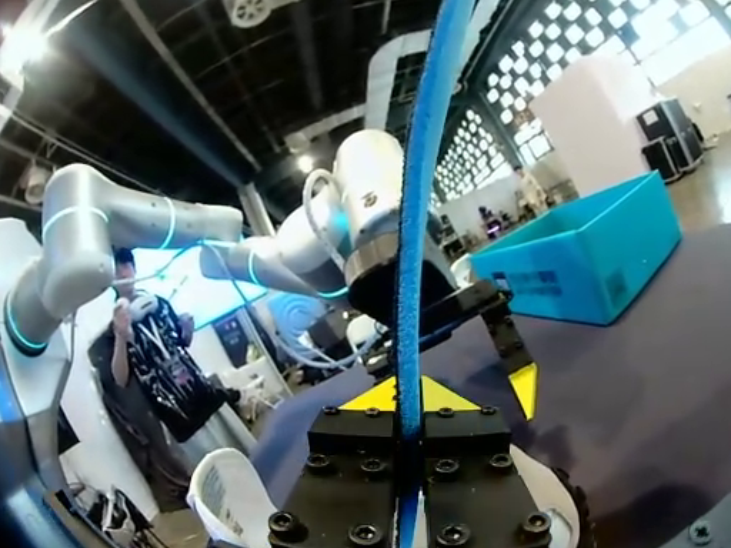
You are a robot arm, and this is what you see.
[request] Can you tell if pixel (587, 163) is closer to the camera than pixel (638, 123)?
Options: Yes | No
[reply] No
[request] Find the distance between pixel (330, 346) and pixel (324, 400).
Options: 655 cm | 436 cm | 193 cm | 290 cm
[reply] 193 cm
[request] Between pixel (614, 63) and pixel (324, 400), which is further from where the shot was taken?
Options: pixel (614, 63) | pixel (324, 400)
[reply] pixel (614, 63)
